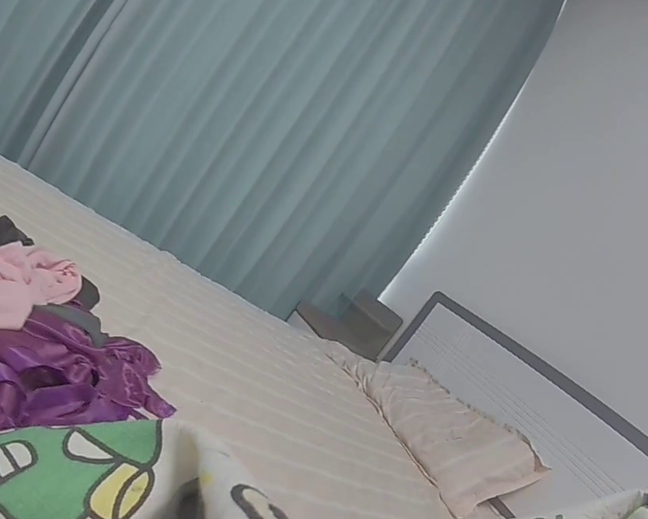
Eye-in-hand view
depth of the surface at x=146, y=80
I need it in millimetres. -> Approximately 1346 millimetres.
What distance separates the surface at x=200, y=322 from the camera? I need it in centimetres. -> The depth is 95 centimetres.
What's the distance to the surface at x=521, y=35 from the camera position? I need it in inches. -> Close to 79 inches.
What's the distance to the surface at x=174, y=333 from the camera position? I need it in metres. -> 0.79 metres from the camera.
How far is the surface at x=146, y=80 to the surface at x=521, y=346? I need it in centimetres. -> approx 166 centimetres
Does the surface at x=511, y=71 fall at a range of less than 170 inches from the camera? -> Yes
